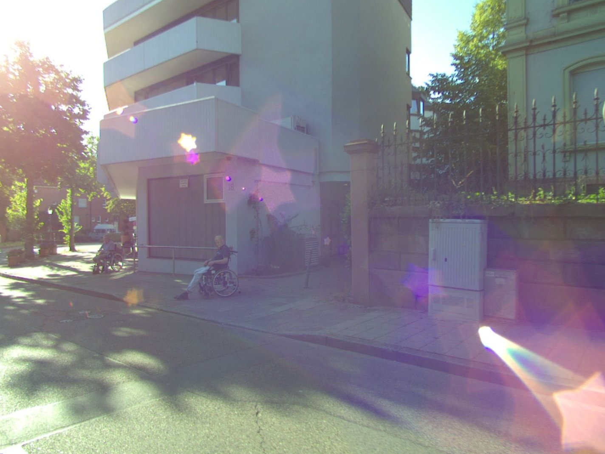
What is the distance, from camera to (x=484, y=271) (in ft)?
19.9

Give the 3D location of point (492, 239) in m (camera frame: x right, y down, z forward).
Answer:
(2.79, 0.18, 6.30)

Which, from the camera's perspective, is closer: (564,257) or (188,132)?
(564,257)

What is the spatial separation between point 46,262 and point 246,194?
43.7ft

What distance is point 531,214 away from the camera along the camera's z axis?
5.95 metres

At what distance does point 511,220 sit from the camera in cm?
614

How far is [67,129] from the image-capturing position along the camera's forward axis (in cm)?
1859

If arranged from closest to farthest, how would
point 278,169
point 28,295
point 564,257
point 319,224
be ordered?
point 564,257 < point 28,295 < point 278,169 < point 319,224

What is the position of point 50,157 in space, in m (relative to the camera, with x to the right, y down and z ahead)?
(-10.97, -2.95, 18.17)

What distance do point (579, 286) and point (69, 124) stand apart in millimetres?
19798

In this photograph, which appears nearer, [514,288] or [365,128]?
[514,288]

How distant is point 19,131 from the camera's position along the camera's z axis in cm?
1834

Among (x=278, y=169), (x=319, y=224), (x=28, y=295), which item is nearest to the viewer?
(x=28, y=295)

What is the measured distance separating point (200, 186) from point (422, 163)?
739cm

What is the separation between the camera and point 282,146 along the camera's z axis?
13.7 m

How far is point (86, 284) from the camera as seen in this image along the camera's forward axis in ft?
38.5

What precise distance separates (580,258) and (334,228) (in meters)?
13.6

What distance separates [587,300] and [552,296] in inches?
15.2

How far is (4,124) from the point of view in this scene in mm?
17508

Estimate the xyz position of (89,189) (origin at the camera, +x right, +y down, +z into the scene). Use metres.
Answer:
(-14.17, -2.40, 27.80)

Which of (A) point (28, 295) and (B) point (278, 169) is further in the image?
(B) point (278, 169)

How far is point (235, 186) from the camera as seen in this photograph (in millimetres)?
11785

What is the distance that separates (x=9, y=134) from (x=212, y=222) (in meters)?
14.9
